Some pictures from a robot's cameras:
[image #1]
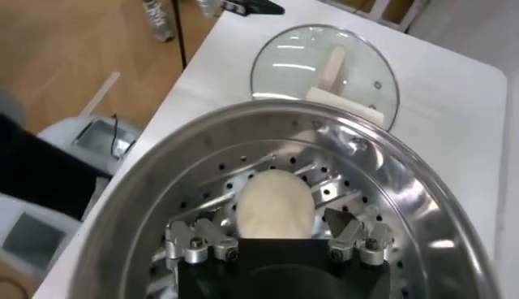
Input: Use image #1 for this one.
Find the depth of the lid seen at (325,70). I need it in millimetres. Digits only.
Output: 425
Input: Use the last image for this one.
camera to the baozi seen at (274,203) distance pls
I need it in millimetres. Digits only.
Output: 225
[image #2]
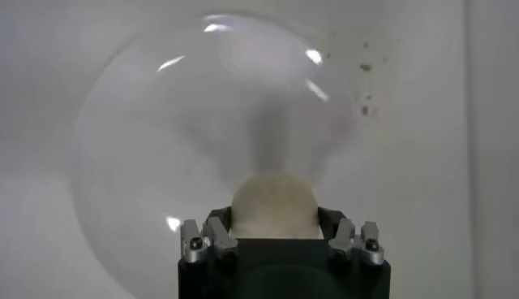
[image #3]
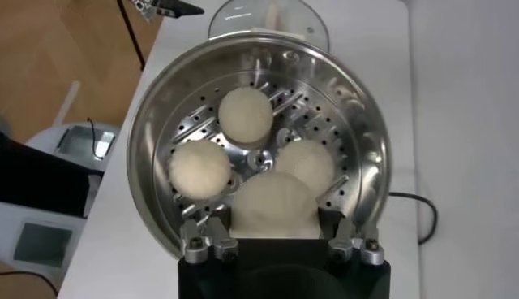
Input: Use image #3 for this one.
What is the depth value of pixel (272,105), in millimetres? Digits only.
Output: 389
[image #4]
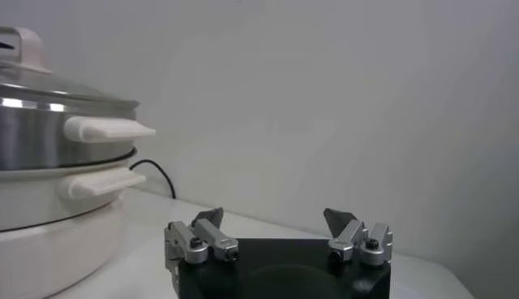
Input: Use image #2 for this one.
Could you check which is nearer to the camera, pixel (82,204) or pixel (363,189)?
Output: pixel (82,204)
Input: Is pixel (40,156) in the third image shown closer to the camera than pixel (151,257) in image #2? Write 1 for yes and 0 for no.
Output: 0
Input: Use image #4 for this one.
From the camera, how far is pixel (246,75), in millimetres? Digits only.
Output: 580
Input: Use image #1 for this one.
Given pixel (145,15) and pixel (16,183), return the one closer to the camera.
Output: pixel (16,183)
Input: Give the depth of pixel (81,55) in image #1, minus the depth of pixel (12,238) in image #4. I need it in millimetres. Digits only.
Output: 1211
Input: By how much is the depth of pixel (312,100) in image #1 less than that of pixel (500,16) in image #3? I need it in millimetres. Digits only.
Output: 142
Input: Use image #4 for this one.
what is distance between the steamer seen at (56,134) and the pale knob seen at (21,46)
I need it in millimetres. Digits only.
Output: 128
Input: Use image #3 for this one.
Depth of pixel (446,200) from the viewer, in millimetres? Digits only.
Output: 445
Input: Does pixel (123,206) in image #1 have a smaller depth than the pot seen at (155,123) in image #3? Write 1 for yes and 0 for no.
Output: 1
